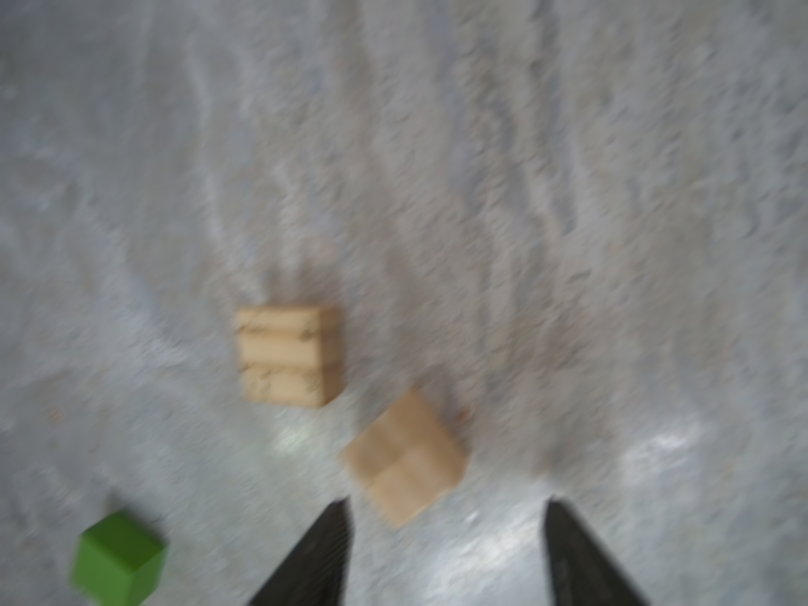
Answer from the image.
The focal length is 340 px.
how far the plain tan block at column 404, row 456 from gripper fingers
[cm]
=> 2.0 cm
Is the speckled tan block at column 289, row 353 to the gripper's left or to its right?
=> left
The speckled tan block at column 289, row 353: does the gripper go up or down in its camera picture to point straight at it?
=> up
